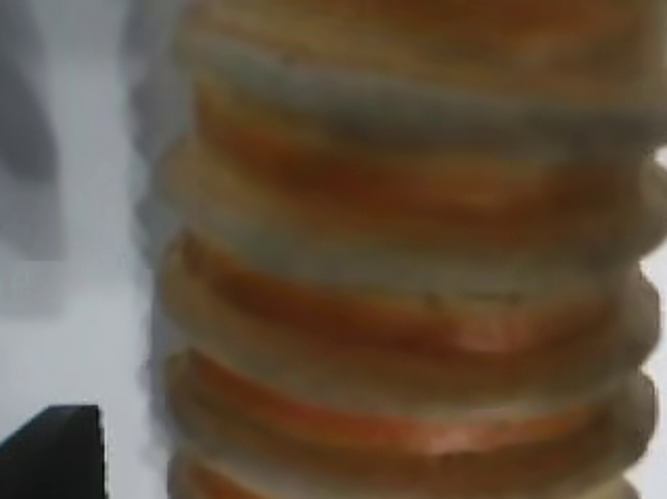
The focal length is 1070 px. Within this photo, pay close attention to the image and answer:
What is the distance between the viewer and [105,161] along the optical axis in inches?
5.86

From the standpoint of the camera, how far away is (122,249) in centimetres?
15.5

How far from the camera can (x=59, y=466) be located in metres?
0.106

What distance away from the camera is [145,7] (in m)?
0.139

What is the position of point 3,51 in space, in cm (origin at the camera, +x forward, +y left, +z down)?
(14.2, 4.3, -2.6)

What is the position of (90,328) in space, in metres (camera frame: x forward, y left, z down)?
(0.160, 0.036, 0.012)

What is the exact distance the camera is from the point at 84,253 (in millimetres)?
155

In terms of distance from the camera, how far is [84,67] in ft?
0.468

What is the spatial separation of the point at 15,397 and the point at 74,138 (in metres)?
0.044

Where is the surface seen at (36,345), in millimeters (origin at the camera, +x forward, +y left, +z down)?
(162, 44, 14)

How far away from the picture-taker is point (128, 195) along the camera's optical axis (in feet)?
0.495

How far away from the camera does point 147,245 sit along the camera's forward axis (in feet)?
0.506

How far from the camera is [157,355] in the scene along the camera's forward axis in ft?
0.531
